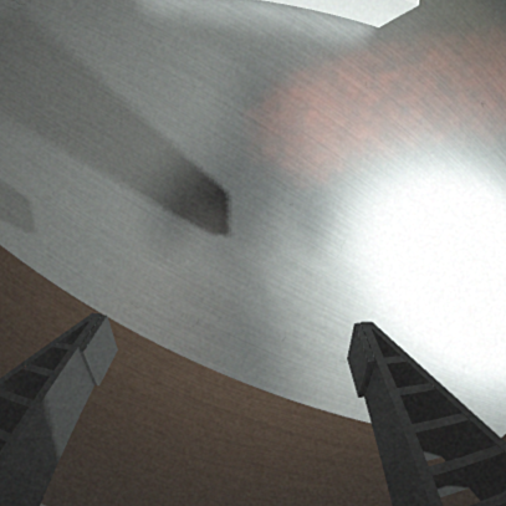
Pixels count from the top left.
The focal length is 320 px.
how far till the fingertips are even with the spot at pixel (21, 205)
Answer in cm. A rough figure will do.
3 cm.
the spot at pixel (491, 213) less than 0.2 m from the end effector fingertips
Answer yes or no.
Yes.
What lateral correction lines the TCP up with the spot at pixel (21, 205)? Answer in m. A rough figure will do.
Left by 0.09 m.
